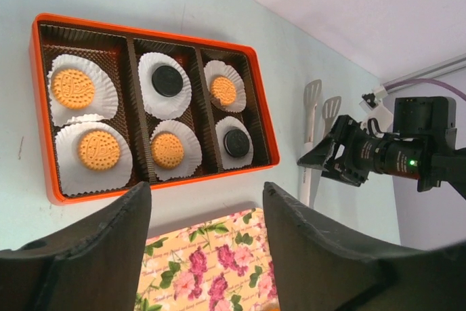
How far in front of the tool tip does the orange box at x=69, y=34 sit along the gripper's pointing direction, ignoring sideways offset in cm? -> Around 23.9 cm
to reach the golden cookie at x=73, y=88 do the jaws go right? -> No
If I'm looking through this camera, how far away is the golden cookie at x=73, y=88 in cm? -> Around 34.4 cm
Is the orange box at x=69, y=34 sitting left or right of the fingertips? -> Left
